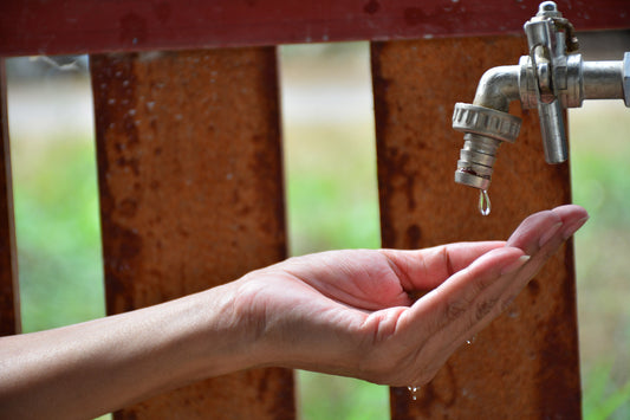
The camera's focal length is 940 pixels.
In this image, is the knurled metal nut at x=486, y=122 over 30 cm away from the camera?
yes
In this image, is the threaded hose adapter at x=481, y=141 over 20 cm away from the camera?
yes
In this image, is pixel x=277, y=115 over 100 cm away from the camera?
no
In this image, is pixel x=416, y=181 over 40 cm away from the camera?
yes
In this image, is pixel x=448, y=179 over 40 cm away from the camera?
yes
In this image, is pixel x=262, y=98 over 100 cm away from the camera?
no
